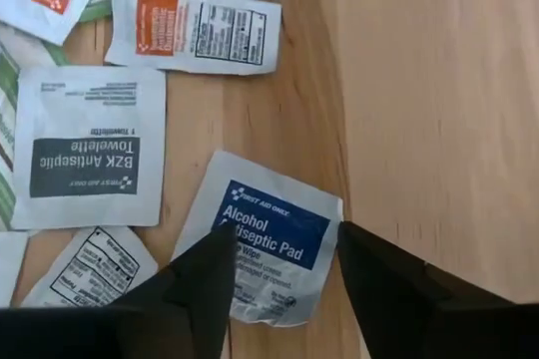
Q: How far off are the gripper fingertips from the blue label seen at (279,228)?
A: 0.4 cm
